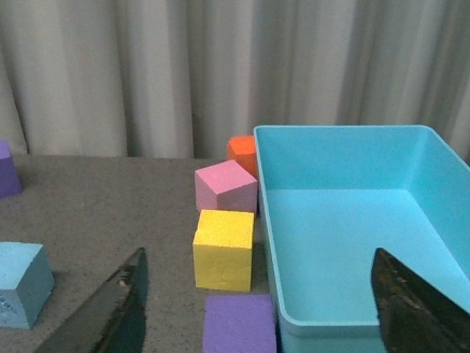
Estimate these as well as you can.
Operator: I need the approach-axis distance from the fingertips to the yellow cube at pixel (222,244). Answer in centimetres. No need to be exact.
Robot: 26 centimetres
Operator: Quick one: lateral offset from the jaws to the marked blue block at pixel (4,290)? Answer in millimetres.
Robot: left by 204 millimetres
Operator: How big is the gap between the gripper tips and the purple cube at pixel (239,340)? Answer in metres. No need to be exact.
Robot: 0.27 metres
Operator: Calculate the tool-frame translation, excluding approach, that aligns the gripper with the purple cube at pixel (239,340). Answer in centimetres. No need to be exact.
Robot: right by 1 centimetre; down by 22 centimetres
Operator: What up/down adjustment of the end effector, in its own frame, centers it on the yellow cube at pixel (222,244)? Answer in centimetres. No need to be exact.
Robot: down by 22 centimetres
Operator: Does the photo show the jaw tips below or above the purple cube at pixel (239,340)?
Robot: above
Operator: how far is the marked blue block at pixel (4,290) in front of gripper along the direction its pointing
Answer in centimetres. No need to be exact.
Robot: 20 centimetres
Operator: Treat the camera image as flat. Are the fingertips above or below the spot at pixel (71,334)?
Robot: above
